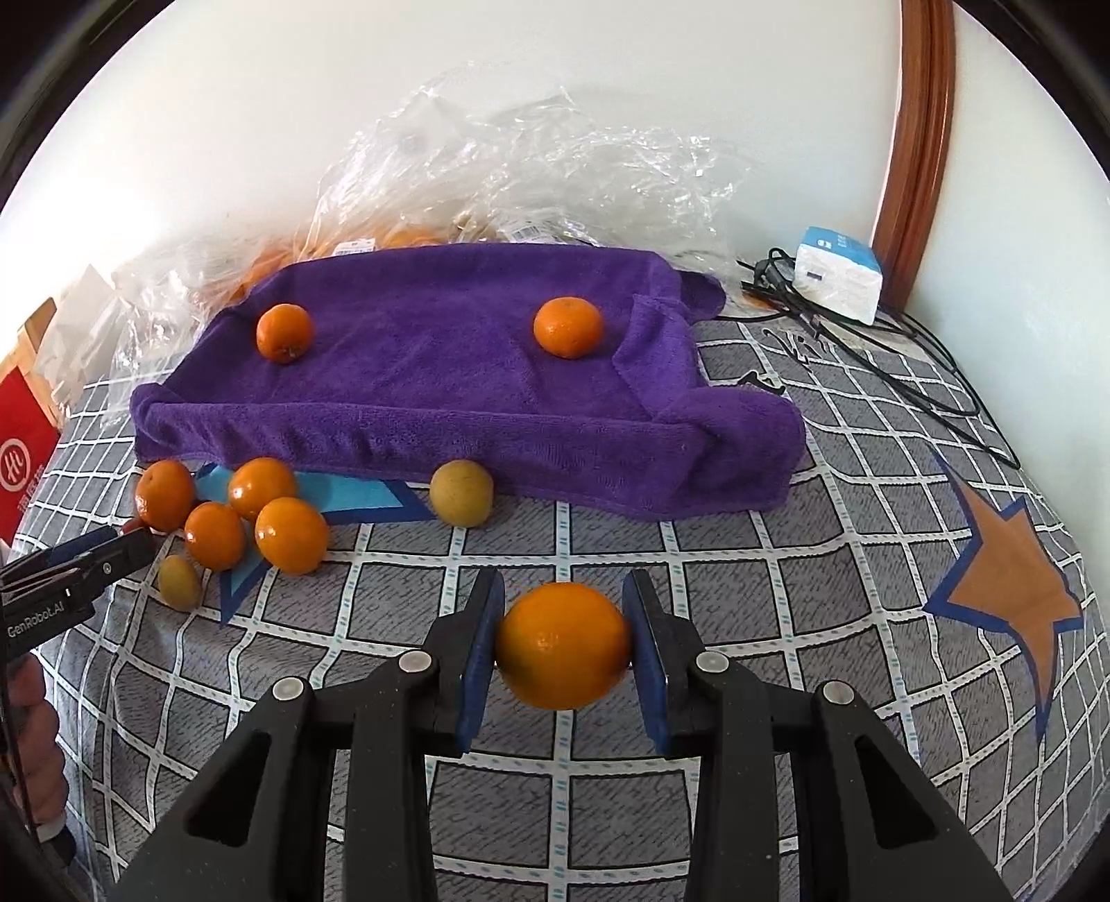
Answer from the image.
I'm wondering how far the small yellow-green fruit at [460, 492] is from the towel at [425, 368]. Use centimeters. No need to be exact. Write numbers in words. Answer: Eleven centimetres
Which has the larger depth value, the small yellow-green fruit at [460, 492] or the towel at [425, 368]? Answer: The towel
